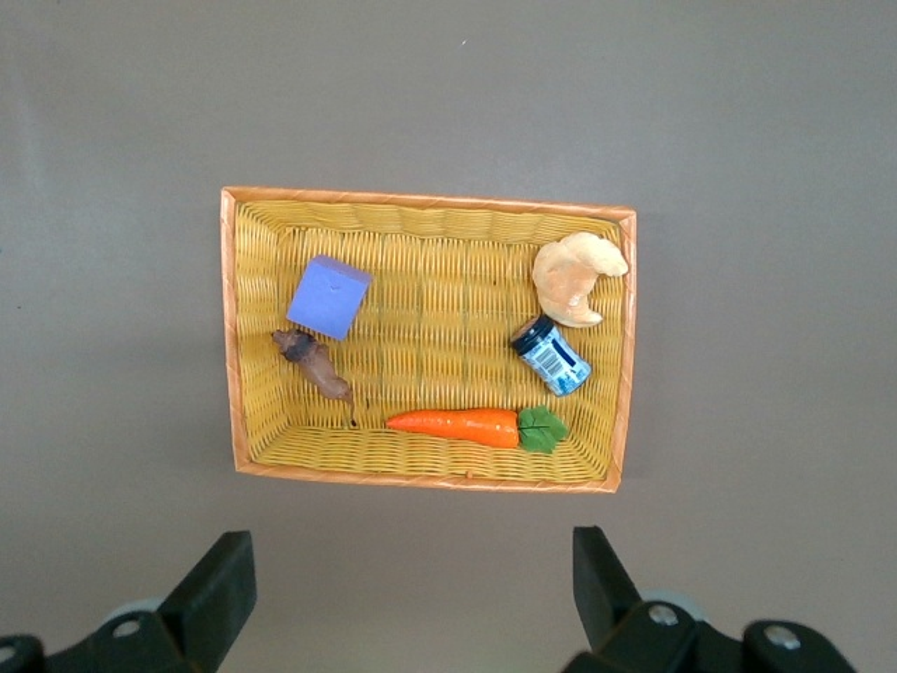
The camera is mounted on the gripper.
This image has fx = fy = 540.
Question: At the same range, which of the purple-blue block at <331, 290> or the yellow basket at <446, 260> would return more points to a depth camera?
[A] the yellow basket [B] the purple-blue block
Answer: A

Question: In the sentence 'the purple-blue block at <331, 290> is ___ than the yellow basket at <446, 260>', which word makes the sentence true, bigger or smaller?
[A] bigger [B] smaller
Answer: B

